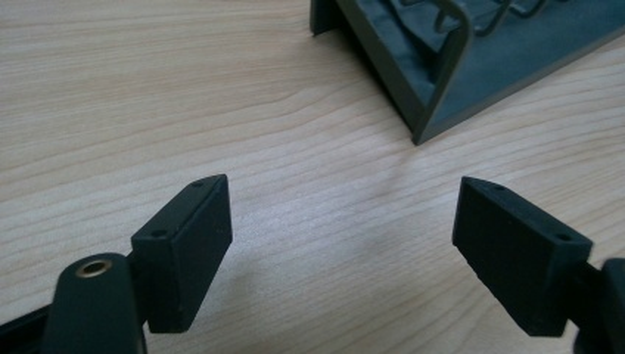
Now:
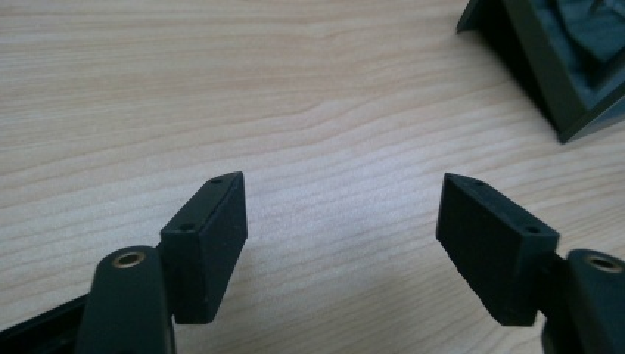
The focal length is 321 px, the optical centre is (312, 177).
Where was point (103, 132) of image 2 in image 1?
[92, 128]
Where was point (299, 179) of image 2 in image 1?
[280, 162]
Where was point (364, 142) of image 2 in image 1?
[343, 124]
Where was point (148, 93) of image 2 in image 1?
[133, 91]
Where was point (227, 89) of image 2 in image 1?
[209, 83]
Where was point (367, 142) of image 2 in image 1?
[345, 124]
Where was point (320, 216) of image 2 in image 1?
[300, 195]
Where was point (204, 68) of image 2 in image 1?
[186, 65]
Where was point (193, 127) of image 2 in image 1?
[177, 120]
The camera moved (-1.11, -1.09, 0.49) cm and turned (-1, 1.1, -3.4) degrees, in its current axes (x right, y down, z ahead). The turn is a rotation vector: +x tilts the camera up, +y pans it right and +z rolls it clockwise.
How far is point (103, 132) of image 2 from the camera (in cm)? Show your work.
In image 1: (92, 128)
Lens distortion: small
Without the rotation = (92, 128) rotated by (1, -1.1, 3.4) degrees = (86, 108)
Shift in y = 108 - 132 = -24 px
Pixels from centre = 108 - 177 = -69 px
Depth = (focal length * move down - pixels from centre * move ahead) / shift = (321 * (-1.09) - (-69) * 0.49) / (-24) = (-349.89 - (-33.81)) / (-24) = -316.08 / (-24) = 13.2 cm
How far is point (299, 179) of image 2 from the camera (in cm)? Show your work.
In image 1: (280, 162)
Lens distortion: small
Without the rotation = (280, 162) rotated by (1, -1.1, 3.4) degrees = (275, 154)
Shift in y = 154 - 179 = -25 px
Pixels from centre = 154 - 177 = -23 px
Depth = (focal length * move down - pixels from centre * move ahead) / shift = (321 * (-1.09) - (-23) * 0.49) / (-25) = (-349.89 - (-11.27)) / (-25) = -338.62 / (-25) = 13.5 cm
